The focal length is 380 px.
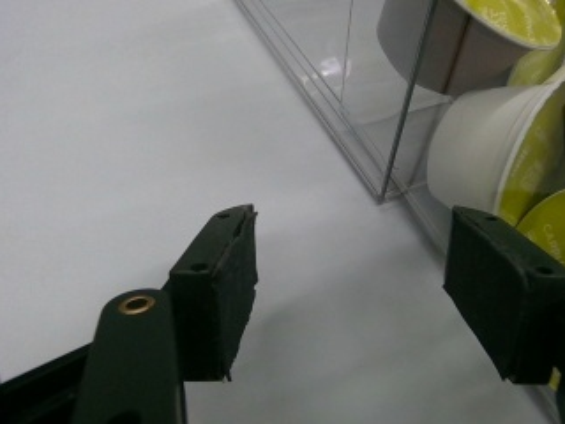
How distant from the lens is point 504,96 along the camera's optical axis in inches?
3.83

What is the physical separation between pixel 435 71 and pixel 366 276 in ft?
0.219

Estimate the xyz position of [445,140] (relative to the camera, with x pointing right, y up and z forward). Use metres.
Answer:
(0.048, 0.021, 0.109)

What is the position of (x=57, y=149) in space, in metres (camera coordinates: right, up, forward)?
(-0.093, 0.026, 0.166)

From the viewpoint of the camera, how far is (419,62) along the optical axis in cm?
9.3

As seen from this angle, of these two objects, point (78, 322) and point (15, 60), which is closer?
point (78, 322)

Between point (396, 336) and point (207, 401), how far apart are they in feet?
0.188

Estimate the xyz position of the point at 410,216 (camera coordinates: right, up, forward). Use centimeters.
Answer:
(4.8, -0.2, 14.1)

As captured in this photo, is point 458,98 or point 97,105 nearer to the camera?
point 458,98

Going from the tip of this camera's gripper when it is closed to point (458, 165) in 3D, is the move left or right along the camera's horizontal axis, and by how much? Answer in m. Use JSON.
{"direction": "right", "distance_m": 0.030}

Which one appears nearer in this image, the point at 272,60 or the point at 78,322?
the point at 78,322

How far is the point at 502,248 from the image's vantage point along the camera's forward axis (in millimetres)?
69

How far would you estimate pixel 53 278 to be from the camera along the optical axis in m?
0.130

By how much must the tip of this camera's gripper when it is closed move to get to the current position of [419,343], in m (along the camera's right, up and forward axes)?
(0.022, -0.032, 0.001)

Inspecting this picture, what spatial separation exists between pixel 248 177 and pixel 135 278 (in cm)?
5.5

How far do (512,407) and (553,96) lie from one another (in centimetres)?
8.4

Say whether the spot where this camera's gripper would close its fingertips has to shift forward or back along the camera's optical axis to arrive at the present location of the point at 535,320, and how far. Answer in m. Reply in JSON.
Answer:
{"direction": "back", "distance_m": 0.050}

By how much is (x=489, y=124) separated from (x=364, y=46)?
0.134 metres

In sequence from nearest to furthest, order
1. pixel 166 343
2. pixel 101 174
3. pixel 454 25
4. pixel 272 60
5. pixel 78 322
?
pixel 166 343
pixel 454 25
pixel 78 322
pixel 101 174
pixel 272 60

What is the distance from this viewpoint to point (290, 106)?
0.180 meters

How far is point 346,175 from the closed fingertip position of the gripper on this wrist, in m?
0.048

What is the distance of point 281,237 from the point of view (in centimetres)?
13.7

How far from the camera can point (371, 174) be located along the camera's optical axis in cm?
15.3

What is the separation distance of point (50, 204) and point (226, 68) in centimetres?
10.4

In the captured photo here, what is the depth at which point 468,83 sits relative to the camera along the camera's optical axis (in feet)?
0.346

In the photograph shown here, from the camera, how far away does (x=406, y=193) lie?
0.483 ft

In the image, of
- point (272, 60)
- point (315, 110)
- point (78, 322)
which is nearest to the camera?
point (78, 322)
